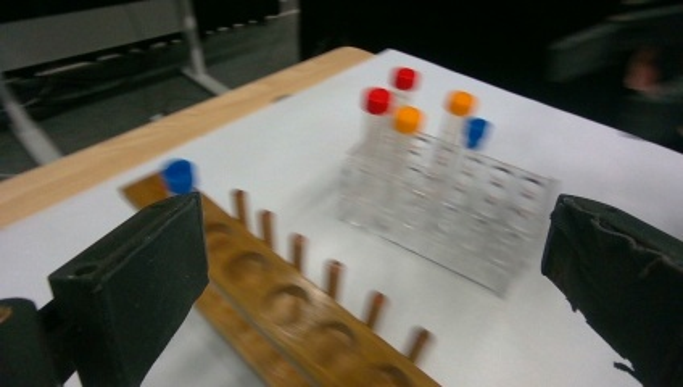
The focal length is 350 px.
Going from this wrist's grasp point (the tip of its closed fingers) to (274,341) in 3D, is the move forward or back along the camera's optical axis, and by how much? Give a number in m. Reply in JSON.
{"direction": "forward", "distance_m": 0.045}

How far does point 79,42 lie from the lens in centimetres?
137.3

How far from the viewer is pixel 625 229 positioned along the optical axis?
66 mm

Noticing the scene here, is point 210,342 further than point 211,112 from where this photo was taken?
No

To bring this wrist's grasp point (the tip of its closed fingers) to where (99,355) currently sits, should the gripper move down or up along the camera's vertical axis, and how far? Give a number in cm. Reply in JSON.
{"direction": "down", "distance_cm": 1.9}

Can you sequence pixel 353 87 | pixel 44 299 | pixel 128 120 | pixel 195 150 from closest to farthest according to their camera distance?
pixel 44 299 < pixel 195 150 < pixel 353 87 < pixel 128 120

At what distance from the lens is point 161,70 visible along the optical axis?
6.095 feet

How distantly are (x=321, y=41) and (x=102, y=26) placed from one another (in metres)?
0.888

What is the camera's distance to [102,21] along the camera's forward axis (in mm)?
1389

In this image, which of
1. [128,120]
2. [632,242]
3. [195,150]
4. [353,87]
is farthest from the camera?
[128,120]

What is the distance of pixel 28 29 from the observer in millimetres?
1241

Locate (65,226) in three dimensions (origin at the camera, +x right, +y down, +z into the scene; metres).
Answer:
(-0.240, 0.028, 0.301)

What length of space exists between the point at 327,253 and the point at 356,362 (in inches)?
5.92

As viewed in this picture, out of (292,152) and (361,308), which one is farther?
(292,152)

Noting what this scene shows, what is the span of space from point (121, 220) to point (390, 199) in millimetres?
238

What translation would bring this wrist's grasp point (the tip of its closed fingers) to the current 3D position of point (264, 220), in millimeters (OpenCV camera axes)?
(-59, 9, 115)

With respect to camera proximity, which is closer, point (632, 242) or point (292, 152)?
point (632, 242)

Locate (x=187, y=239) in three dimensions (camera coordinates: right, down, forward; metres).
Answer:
(-0.035, 0.010, 0.078)

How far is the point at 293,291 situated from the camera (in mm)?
179

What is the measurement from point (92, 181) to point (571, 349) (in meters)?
0.466

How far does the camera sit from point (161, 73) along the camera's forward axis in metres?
1.838

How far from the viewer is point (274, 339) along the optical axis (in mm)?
158

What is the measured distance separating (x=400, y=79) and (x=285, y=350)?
0.698 feet

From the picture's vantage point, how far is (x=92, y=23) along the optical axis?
1.367m

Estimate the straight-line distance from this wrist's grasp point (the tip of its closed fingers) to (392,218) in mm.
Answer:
188

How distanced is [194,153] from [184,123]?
0.336 ft

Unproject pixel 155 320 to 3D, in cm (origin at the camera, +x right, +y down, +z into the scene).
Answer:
(-3.6, 2.5, 6.8)
